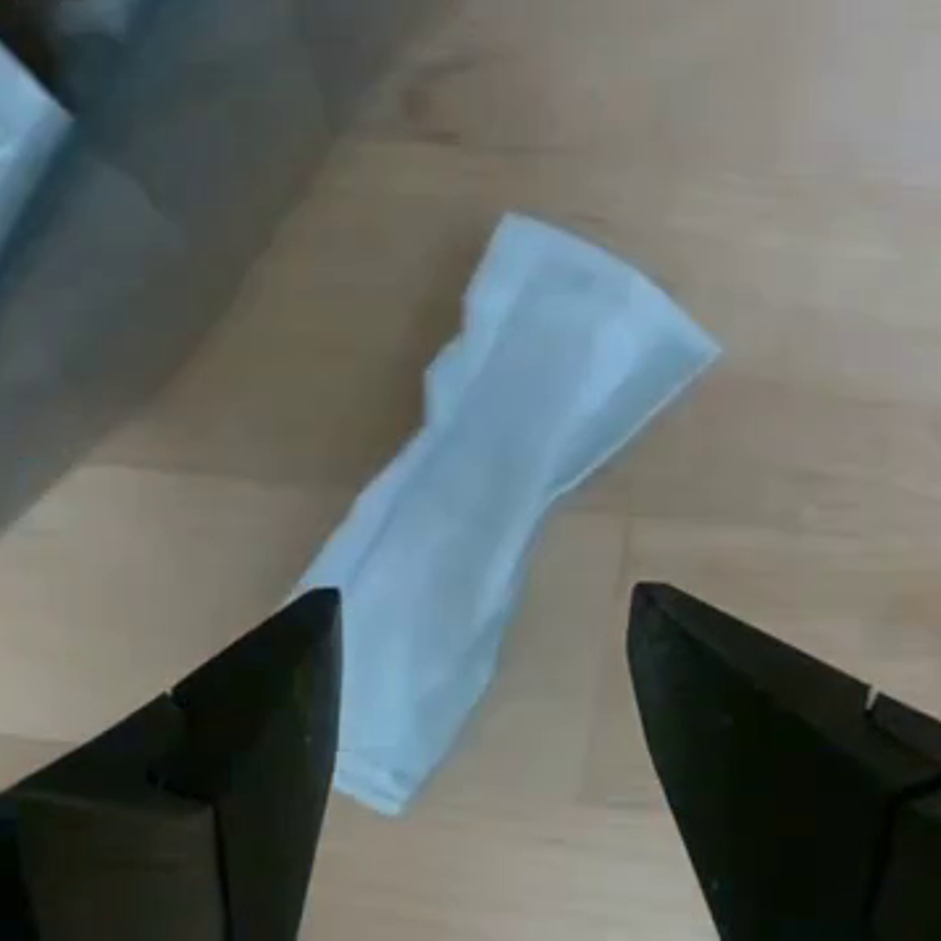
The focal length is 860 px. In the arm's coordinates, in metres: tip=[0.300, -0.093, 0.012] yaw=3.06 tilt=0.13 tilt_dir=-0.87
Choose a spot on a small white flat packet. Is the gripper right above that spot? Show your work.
Small white flat packet: pixel (505, 532)
Going straight down, the gripper lands at: (482, 575)
Error right in the image ≈ 0.003 m
Error up in the image ≈ 0.006 m
Image right, in the arm's axes = (cos(yaw), sin(yaw)) = (cos(3.06), sin(3.06)) = (-0.997, 0.082)
Image up, in the arm's axes = (-sin(yaw), cos(yaw)) = (-0.082, -0.997)
Move = error right × image right + error up × image up = 0.003 × (-0.997, 0.082) + 0.006 × (-0.082, -0.997) = (-0.003, -0.006) m
New position = tip + move = (0.300, -0.093) + (-0.003, -0.006) = (0.297, -0.099) m
Length of the move = √((-0.003)² + (-0.006)²) = 0.007 m
Lined up (within 0.02 m)? 0.007 < 0.02, so yes
